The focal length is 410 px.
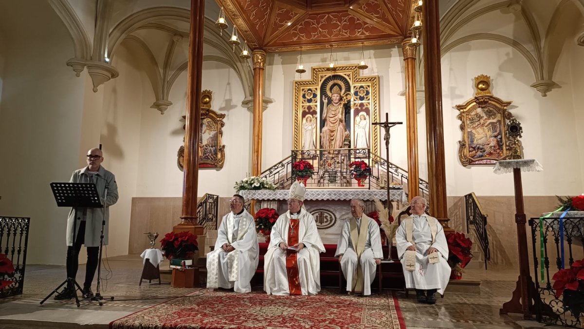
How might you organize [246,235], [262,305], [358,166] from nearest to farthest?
[262,305] → [246,235] → [358,166]

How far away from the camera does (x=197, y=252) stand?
644cm

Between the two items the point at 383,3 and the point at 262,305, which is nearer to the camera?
the point at 262,305

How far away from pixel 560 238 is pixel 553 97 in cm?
794

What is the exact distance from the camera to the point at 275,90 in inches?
460

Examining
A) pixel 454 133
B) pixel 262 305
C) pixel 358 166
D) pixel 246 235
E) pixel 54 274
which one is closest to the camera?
pixel 262 305

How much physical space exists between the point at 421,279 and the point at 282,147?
6913mm

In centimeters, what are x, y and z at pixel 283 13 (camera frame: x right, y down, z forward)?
(-21, -376, 1018)

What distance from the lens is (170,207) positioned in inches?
468

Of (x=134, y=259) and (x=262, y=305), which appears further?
(x=134, y=259)

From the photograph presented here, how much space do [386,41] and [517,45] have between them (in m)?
3.39

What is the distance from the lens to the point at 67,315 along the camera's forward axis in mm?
4012

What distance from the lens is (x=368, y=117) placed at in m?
11.0

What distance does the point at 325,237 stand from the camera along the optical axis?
8.31 meters

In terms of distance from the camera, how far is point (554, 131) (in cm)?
1017

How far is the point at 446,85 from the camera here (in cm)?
1101

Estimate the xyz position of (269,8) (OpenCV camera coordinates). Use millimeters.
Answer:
(-553, -3809, 9984)

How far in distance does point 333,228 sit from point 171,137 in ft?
20.9

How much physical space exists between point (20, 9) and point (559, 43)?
42.4ft

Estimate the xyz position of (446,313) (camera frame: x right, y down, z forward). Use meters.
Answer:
(1.64, 1.57, 4.33)

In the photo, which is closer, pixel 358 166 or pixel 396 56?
pixel 358 166

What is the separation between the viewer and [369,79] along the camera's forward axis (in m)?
11.1

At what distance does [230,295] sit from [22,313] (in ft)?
7.51
